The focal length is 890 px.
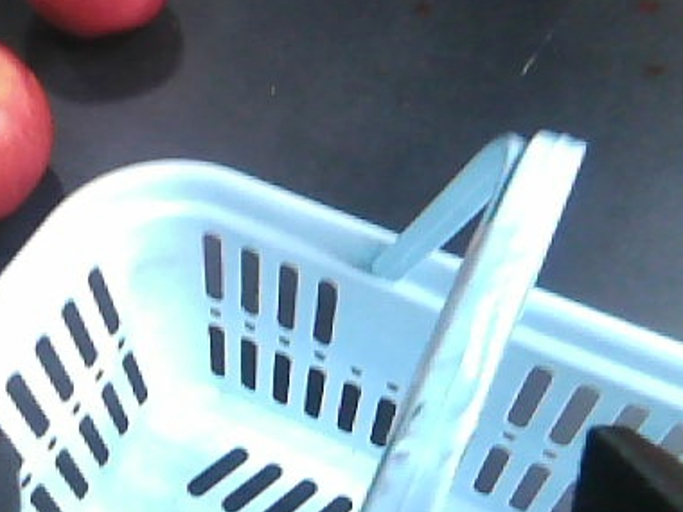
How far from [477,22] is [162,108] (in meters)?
0.22

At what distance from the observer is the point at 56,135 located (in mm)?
531

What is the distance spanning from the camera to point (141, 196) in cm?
31.9

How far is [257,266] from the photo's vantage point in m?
0.34

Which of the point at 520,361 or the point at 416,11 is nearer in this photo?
the point at 520,361

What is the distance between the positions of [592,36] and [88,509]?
17.09 inches

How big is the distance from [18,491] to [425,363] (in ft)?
0.27

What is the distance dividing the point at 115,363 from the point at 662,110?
1.249ft

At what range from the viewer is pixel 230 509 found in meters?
0.41

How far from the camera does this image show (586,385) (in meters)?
0.29

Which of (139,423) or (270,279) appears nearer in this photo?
(270,279)

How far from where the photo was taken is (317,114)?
555mm

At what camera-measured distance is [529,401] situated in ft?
1.03

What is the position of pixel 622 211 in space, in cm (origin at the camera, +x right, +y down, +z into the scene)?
(16.0, -2.5, 51.9)

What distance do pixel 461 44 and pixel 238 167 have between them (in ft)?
0.59

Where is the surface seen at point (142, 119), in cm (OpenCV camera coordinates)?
(-12.3, -8.4, 54.5)

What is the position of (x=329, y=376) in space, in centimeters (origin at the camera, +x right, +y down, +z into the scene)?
(-0.5, 5.0, 36.9)

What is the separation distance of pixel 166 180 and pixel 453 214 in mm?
118

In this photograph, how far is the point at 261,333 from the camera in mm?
366

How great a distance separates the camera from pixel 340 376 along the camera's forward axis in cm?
36.5

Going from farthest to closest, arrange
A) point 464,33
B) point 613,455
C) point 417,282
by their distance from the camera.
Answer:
point 464,33 > point 417,282 > point 613,455

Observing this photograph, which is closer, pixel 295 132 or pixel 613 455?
pixel 613 455

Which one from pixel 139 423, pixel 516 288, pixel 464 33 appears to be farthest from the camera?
pixel 464 33
